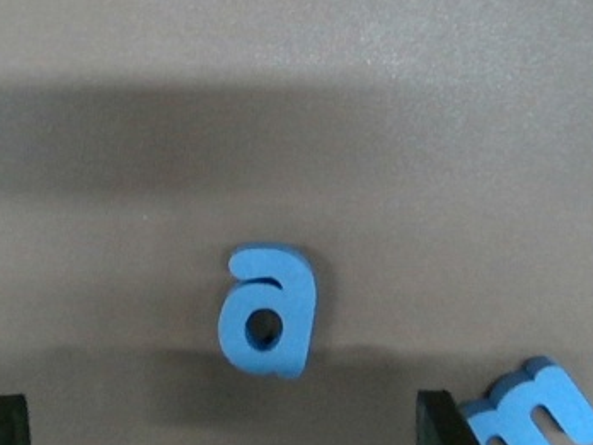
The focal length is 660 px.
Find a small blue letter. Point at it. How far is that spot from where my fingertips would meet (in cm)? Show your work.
Where the fingertips would meet: at (224, 403), depth ≈ 16.4 cm
Small blue letter: at (273, 292), depth ≈ 16.8 cm
Forward = object depth - fingertip depth = 16.8 - 16.4 = 0.4 cm
Right of the fingertips ≈ 1.2 cm
Down from the fingertips ≈ -2.7 cm
Distance = sqrt(forward^2 + right^2 + down^2) = sqrt(0.4^2 + 1.2^2 + (-2.7)^2) = 3.0 cm
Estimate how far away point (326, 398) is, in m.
0.176
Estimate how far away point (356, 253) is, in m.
0.172
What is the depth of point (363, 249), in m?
0.172
